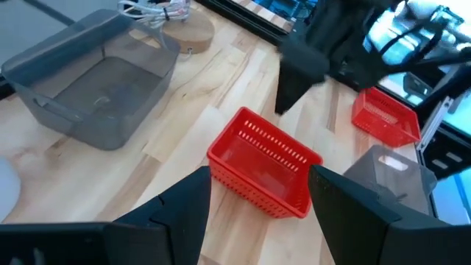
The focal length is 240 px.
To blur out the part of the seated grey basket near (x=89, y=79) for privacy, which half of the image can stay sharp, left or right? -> Right
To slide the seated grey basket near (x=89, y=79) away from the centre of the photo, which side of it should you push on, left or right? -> Right
